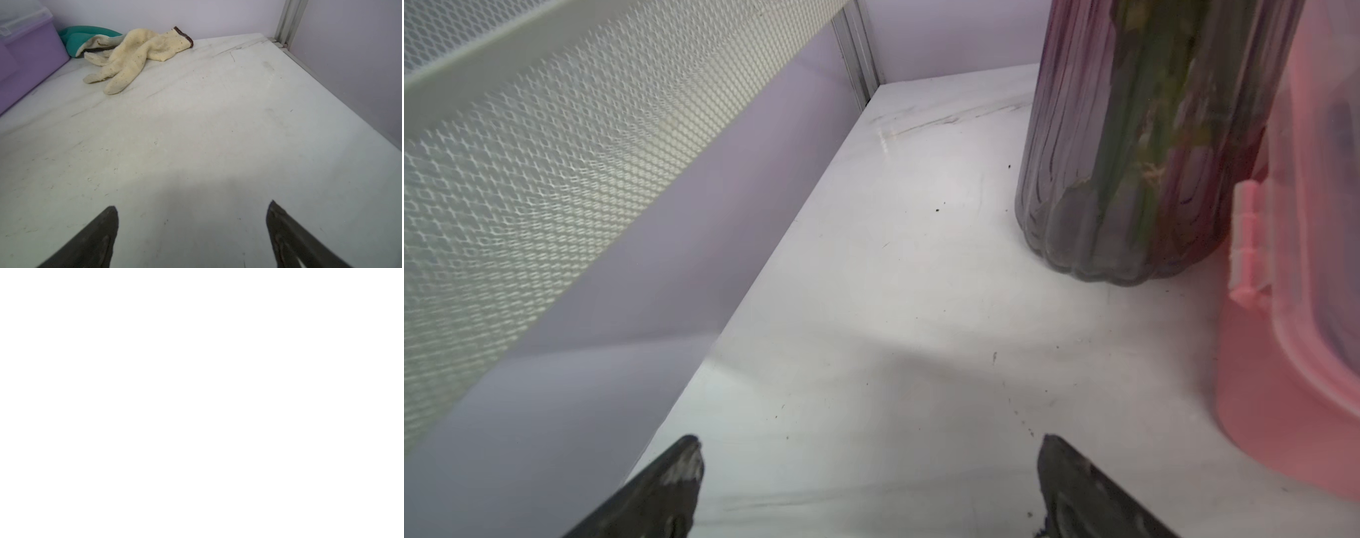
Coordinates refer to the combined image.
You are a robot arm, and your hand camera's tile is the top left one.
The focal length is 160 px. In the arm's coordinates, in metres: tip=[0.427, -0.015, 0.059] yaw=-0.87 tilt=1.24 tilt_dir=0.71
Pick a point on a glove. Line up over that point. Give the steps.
Glove: at (128, 57)
Spot straight below the gripper: (192, 234)
Gap right in the image ≈ -0.128 m
Gap up in the image ≈ 0.282 m
Image right, in the arm's axes = (cos(yaw), sin(yaw)) = (cos(-0.87), sin(-0.87)) = (0.645, -0.764)
Image up, in the arm's axes = (-sin(yaw), cos(yaw)) = (0.764, 0.645)
Move = gap right × image right + gap up × image up = -0.128 × (0.645, -0.764) + 0.282 × (0.764, 0.645) = (0.133, 0.280) m
Goal = tip + move = (0.427, -0.015) + (0.133, 0.280) = (0.560, 0.265) m
Distance to move = √(0.133² + 0.280²) = 0.310 m
Lined up already (within 0.02 m)? 0.310 ≥ 0.02, so no
